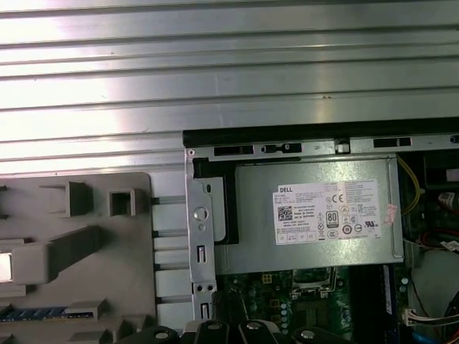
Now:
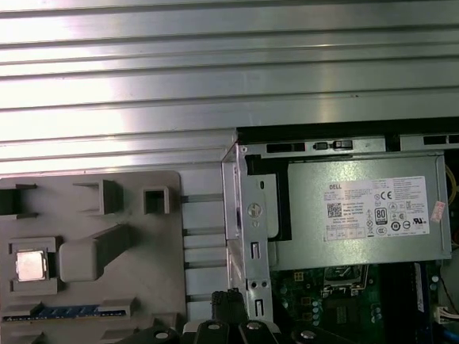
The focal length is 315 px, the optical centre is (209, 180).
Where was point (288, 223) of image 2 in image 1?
[236, 227]
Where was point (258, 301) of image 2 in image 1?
[204, 305]
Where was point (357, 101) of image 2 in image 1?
[329, 102]
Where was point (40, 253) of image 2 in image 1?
[8, 255]
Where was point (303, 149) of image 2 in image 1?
[251, 152]
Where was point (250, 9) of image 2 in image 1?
[222, 10]
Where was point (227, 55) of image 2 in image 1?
[199, 57]
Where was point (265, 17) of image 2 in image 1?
[236, 18]
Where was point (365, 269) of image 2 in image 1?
[333, 271]
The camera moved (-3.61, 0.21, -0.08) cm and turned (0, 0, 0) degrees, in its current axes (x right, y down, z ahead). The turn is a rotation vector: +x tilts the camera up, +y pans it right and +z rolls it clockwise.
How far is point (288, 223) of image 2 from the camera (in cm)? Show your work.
Match in image 1: (236, 227)
Lens distortion: small
With the camera's turn undone = (236, 227) rotated by (0, 0, 0) degrees = (236, 227)
Shift in x = 236 - 288 = -52 px
Pixels from centre = 236 - 209 = 27 px
Depth = (focal length * move right - pixels from centre * move ahead) / shift = (315 * (-3.61) - 27 * (-0.08)) / (-52) = (-1137.15 - (-2.16)) / (-52) = -1134.99 / (-52) = 21.8 cm
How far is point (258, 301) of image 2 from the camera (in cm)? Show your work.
Match in image 1: (204, 305)
Lens distortion: small
With the camera's turn undone = (204, 305) rotated by (0, 0, 0) degrees = (204, 305)
Shift in x = 204 - 258 = -54 px
Pixels from centre = 204 - 209 = -5 px
Depth = (focal length * move right - pixels from centre * move ahead) / shift = (315 * (-3.61) - (-5) * (-0.08)) / (-54) = (-1137.15 - 0.4) / (-54) = -1137.55 / (-54) = 21.1 cm
